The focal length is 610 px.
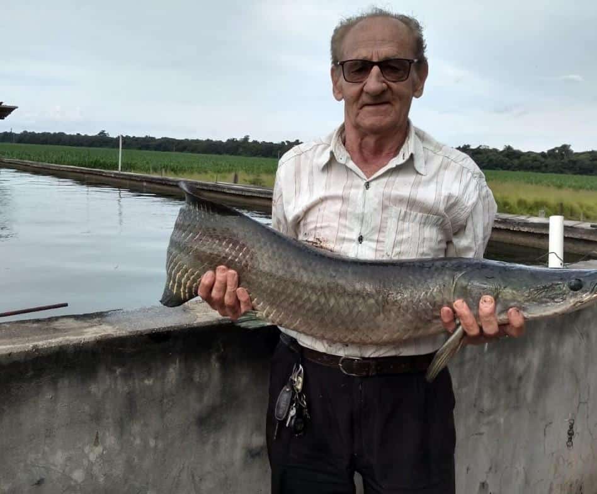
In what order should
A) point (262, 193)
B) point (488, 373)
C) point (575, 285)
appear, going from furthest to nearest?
1. point (262, 193)
2. point (488, 373)
3. point (575, 285)

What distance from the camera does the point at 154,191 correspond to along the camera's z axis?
30.2 m

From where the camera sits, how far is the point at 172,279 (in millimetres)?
2449

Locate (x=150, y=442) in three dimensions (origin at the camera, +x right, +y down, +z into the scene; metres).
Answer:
(-0.58, 0.76, 2.39)

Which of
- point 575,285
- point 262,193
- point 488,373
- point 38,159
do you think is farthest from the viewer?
point 38,159

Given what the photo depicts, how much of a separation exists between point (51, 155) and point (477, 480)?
66895 millimetres

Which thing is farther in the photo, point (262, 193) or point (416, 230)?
point (262, 193)

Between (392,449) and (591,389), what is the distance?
2.18m

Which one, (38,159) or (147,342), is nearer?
(147,342)

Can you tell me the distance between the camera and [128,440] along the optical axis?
2330 millimetres

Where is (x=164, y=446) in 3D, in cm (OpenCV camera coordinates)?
(-53, 79, 243)

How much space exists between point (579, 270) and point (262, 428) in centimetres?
147

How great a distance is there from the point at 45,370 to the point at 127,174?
32786 mm

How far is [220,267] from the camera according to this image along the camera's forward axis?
2305 mm

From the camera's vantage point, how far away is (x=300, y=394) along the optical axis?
2377mm

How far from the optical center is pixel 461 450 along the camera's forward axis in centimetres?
325

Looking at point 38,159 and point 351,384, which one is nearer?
point 351,384

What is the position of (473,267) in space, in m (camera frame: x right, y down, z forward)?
(0.63, 0.07, 2.20)

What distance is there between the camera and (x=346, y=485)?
233cm

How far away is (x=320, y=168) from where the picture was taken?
2.48m

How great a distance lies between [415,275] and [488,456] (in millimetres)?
1717

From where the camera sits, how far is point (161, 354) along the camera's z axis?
2.39 metres

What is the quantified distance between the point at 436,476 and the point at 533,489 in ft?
5.62
